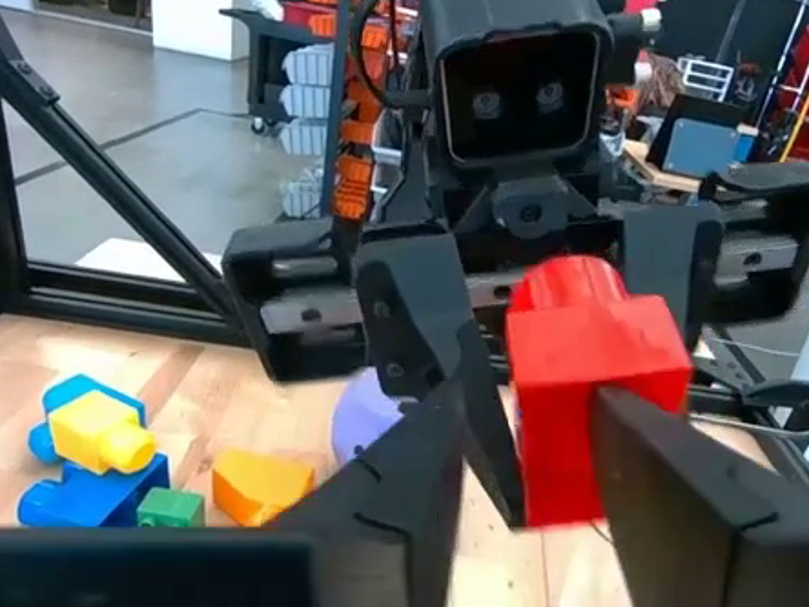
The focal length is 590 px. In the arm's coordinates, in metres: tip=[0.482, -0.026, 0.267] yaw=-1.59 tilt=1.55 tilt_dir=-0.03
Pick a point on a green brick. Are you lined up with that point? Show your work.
Green brick: at (170, 509)
Spot straight below the gripper: (525, 404)
Error right in the image ≈ -0.149 m
Error up in the image ≈ 0.179 m (as if seen from straight overhead; perspective puts the point's pixel below the landing spot)
Image right, in the arm's axes = (cos(yaw), sin(yaw)) = (cos(-1.59), sin(-1.59)) = (-0.019, -1.000)
Image up, in the arm's axes = (-sin(yaw), cos(yaw)) = (1.000, -0.019)
Move = error right × image right + error up × image up = -0.149 × (-0.019, -1.000) + 0.179 × (1.000, -0.019) = (0.182, 0.146) m
Goal = tip + move = (0.482, -0.026) + (0.182, 0.146) = (0.664, 0.120) m
Length of the move = √(0.182² + 0.146²) = 0.233 m
Lined up (within 0.02 m)? 0.233 ≥ 0.02, so no
